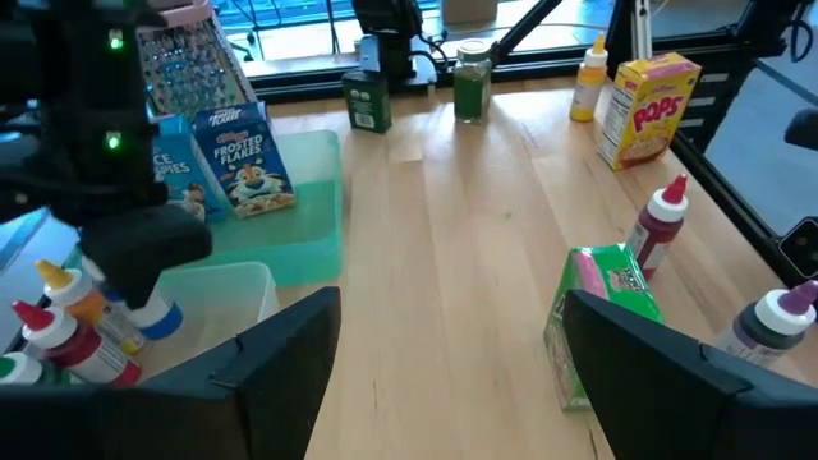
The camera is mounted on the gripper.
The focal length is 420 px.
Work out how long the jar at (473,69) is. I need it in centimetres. Best guess, 11.0 cm.
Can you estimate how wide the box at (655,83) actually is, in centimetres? About 8.8 cm, judging by the image.
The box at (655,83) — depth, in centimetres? 44.2 cm, roughly.
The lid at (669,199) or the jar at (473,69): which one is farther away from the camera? The jar.
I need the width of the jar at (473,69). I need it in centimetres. It's about 4.9 cm across.
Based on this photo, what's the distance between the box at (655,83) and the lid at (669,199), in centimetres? About 17.5 cm, straight-line.
